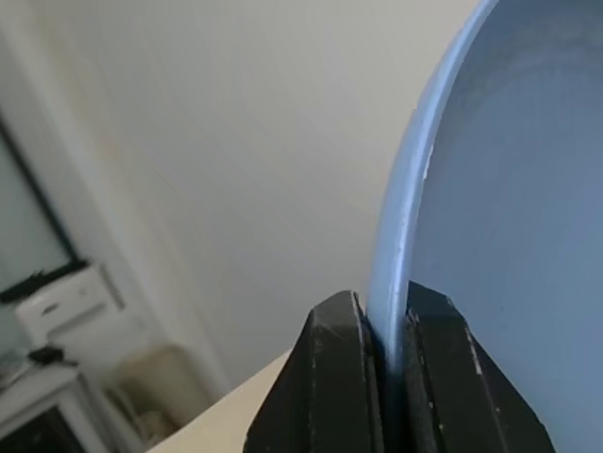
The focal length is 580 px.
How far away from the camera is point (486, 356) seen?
0.070m

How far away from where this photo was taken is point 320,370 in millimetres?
68

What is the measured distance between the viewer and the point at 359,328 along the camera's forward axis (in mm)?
74

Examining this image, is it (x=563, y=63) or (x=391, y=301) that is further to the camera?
(x=563, y=63)

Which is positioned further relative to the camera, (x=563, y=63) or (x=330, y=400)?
(x=563, y=63)

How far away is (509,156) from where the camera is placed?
0.433 feet

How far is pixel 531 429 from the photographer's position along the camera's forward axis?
2.49 inches

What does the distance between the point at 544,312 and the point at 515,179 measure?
0.033 m

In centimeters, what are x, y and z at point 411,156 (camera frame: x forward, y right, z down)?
(8.6, 1.6, -1.0)

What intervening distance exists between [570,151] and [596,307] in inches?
1.65

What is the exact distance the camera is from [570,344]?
141 mm

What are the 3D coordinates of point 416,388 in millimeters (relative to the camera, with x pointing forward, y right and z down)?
(68, 14, 20)

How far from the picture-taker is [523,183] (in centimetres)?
13.5

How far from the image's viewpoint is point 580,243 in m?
0.149

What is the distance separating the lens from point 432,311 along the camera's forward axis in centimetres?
7.8

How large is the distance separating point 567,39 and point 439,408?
110mm

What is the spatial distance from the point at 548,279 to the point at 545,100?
4.3 centimetres

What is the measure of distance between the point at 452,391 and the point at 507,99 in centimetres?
8.5

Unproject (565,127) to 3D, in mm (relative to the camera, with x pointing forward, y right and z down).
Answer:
(146, 67, -25)
